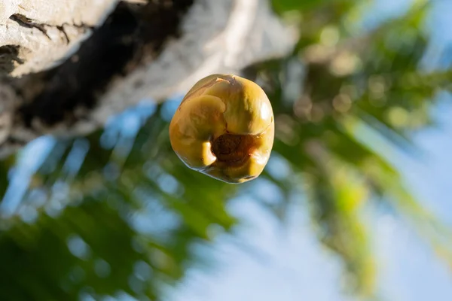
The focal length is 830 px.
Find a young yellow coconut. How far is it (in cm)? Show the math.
Pixel: (224, 129)
Edges: (210, 75), (238, 182)
Size in pixels = √((238 - 210)² + (182 - 75)²) = 111 px
Physical size ≈ 16.5 cm
Depth = focal length × physical size / size in pixels = 830 × 16.5 / 111 = 123.4 cm
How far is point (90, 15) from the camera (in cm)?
146.5
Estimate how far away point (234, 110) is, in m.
1.21
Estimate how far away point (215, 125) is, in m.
1.22
